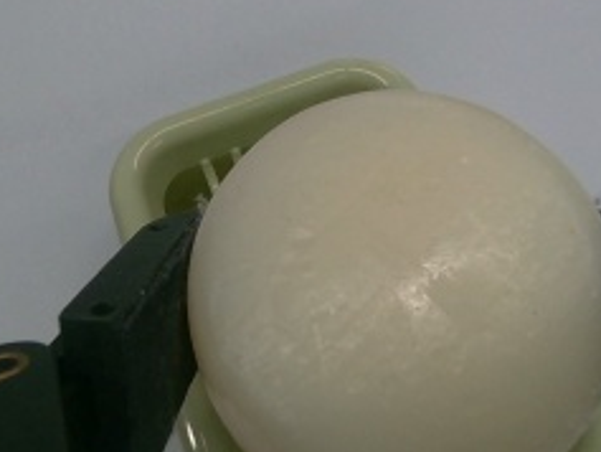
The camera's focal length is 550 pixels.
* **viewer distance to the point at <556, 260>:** 6.5 centimetres
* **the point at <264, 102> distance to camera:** 14.5 centimetres
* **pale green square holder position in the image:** <178, 148>
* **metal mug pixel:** No metal mug in view
